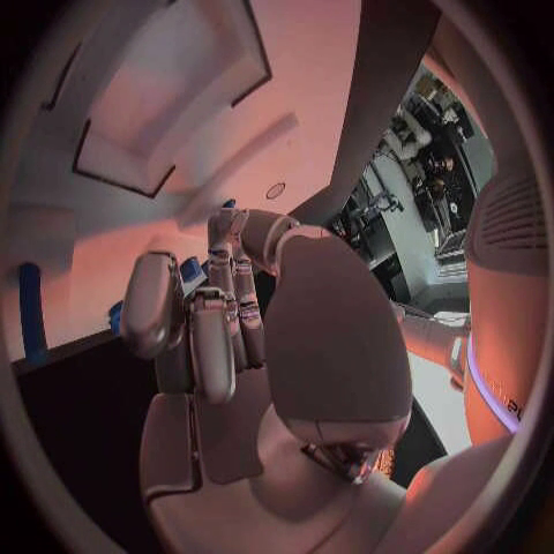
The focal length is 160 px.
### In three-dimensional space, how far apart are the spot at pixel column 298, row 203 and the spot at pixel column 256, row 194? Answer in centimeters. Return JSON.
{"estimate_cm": 11.4}

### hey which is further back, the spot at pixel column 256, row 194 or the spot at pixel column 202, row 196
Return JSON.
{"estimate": "spot at pixel column 256, row 194"}

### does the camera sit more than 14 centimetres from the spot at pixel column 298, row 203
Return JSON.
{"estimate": true}

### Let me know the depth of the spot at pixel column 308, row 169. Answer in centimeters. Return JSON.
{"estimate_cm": 15.6}

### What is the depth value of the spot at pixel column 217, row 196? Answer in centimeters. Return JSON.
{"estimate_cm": 10.9}

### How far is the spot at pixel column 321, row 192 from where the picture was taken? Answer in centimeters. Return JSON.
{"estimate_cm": 24.6}

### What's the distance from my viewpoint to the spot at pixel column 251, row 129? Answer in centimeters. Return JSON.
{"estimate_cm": 7.7}

